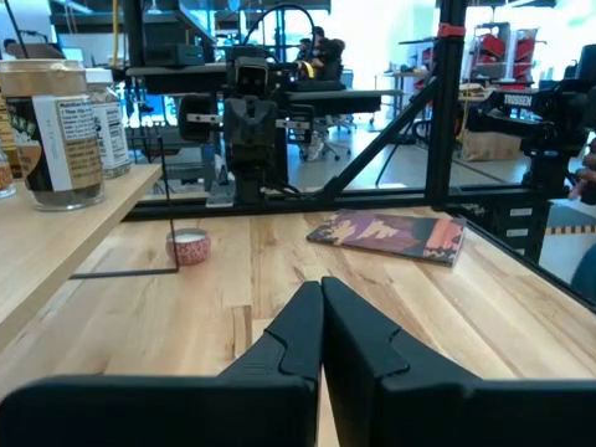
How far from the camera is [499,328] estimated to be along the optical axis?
0.399 meters

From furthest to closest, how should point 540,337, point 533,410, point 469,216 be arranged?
point 469,216, point 540,337, point 533,410

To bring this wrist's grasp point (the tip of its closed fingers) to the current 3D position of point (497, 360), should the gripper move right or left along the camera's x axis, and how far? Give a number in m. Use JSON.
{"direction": "right", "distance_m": 0.166}

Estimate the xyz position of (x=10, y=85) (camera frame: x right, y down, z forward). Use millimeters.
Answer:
(-220, -106, 299)

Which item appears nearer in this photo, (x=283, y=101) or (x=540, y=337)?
(x=540, y=337)

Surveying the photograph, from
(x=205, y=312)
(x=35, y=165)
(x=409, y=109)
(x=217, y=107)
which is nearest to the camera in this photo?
(x=35, y=165)

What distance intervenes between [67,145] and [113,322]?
21.2 centimetres

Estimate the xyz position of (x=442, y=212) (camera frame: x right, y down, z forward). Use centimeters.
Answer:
(29.4, -2.1, 82.8)

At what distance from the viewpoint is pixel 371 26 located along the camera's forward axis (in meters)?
4.738

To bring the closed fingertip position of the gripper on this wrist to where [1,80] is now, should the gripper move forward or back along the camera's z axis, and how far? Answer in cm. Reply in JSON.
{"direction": "forward", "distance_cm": 19.1}

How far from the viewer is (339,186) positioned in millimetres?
830

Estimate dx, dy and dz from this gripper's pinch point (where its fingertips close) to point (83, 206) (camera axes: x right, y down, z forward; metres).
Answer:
(-0.185, -0.034, 0.218)

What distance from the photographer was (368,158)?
0.820m

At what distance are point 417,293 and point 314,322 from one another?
0.426 m

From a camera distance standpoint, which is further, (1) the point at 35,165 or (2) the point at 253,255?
(2) the point at 253,255

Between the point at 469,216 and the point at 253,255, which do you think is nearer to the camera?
the point at 253,255

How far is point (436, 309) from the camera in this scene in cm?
43.6

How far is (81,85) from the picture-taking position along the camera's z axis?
12.85 inches

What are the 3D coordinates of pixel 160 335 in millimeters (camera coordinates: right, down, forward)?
(-143, 117, 412)

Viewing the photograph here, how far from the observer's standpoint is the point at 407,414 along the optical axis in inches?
1.97

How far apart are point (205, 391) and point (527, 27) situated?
5464mm

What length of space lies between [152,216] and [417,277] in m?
0.525

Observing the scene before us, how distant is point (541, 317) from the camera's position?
1.364ft

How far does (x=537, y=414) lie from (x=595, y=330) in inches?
17.80

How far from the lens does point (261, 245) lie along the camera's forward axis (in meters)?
0.642

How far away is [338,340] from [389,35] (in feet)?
17.442

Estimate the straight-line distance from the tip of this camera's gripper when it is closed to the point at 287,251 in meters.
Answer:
0.510
